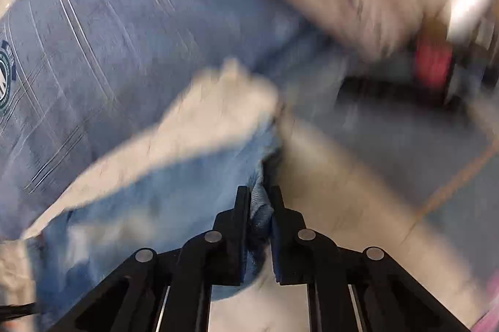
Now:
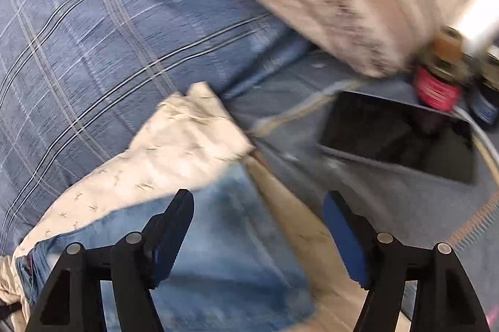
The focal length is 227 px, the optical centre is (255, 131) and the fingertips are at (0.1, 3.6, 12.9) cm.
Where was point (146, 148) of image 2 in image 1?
[181, 117]
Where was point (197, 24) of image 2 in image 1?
[229, 17]
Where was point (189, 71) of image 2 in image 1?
[220, 55]
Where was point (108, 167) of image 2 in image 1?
[140, 137]
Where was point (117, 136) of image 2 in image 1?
[150, 110]
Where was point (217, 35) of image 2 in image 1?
[247, 27]
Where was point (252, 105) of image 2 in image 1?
[277, 82]
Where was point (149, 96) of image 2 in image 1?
[184, 75]
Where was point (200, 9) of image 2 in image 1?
[233, 5]
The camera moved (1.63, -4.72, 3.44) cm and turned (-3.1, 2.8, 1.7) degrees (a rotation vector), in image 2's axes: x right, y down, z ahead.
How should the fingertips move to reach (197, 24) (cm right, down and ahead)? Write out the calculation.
In image 1: (229, 17)
Lens distortion: too large to triangulate
Estimated depth: about 25.0 cm
Right of the camera: about -7.1 cm
Down from the camera: about -13.2 cm
Offset = (right, down, depth) - fingertips = (-7.1, -13.2, 25.0) - (0.1, 3.6, 12.9) = (-7.2, -16.8, 12.1) cm
Between the fingers? no
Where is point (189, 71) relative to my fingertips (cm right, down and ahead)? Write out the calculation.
In image 1: (220, 55)
Lens distortion: small
Without the rotation = (220, 55) rotated by (3.1, -2.8, -1.7) degrees = (205, 42)
Disparity in y = 42 - 71 = -29 px
Pixels from centre = 42 - 131 = -89 px
Depth = (focal length * move down - pixels from centre * move ahead) / disparity = (227 * (-4.72) - (-89) * 3.44) / (-29) = (-1071.44 - (-306.16)) / (-29) = -765.28 / (-29) = 26.4 cm
Right of the camera: about -8.1 cm
Down from the camera: about -7.5 cm
Offset = (right, down, depth) - fingertips = (-8.1, -7.5, 26.4) - (0.1, 3.6, 12.9) = (-8.2, -11.1, 13.5) cm
Between the fingers? no
